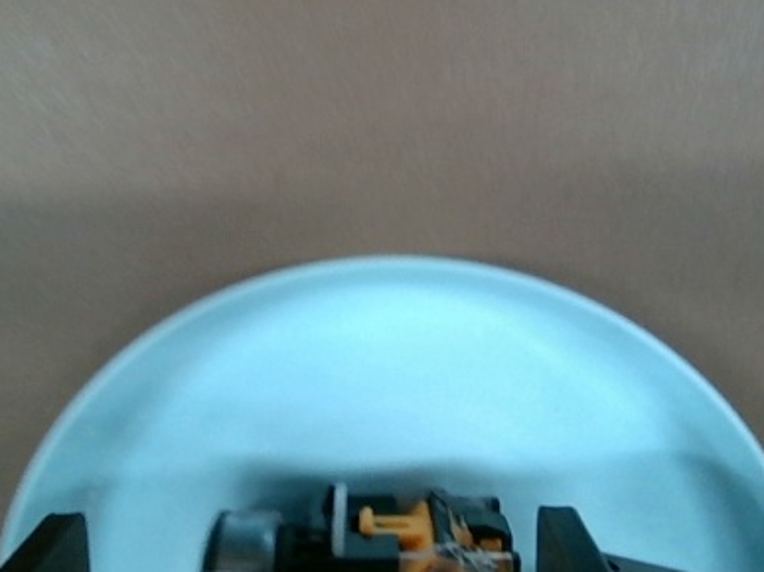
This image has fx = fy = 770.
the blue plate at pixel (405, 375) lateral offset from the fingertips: Right: 20 millimeters.
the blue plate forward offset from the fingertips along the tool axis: 16 millimeters.
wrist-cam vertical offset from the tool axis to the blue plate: Up: 29 millimeters.
